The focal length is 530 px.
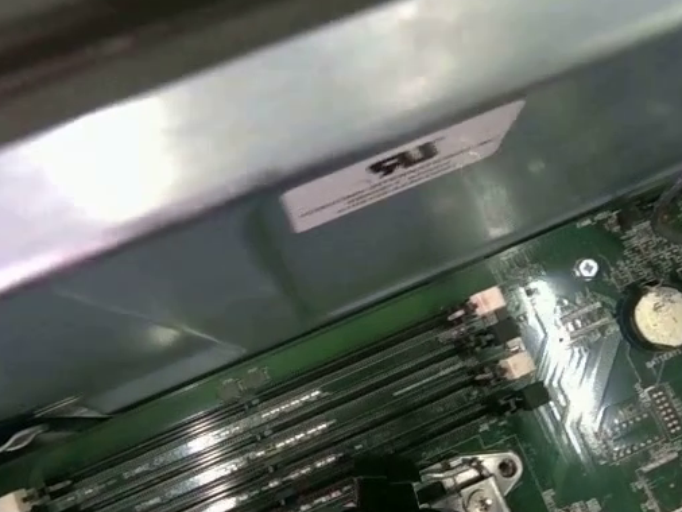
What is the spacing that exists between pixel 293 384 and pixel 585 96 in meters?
0.127

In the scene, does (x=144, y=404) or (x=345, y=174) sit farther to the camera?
(x=144, y=404)

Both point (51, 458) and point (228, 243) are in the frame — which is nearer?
point (228, 243)

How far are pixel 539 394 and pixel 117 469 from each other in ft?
0.430

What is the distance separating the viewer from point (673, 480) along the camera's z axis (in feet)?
0.534

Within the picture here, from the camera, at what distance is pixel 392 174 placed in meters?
0.069

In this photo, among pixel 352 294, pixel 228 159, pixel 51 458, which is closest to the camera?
pixel 228 159

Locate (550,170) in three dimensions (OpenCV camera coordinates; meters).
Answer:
(0.041, -0.017, 0.103)

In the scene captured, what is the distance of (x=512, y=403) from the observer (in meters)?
0.156

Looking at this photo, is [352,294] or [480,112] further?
[352,294]

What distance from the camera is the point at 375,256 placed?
11.2 cm

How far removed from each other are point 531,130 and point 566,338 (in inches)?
4.67

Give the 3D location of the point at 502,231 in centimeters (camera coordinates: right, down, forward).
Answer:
(4.5, -0.7, 14.8)

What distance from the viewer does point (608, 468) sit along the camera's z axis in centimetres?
16.4

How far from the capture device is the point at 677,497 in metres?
0.162

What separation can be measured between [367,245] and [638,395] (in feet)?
0.407

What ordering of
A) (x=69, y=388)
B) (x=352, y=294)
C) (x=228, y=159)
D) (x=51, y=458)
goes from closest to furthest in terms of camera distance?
(x=228, y=159), (x=69, y=388), (x=352, y=294), (x=51, y=458)

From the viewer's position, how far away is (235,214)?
62mm

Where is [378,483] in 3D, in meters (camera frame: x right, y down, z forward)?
(0.009, 0.057, 0.132)

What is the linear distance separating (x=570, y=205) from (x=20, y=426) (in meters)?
0.167

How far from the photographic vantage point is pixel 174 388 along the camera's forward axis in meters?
0.171

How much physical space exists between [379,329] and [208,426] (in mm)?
63

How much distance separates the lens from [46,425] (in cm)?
15.5
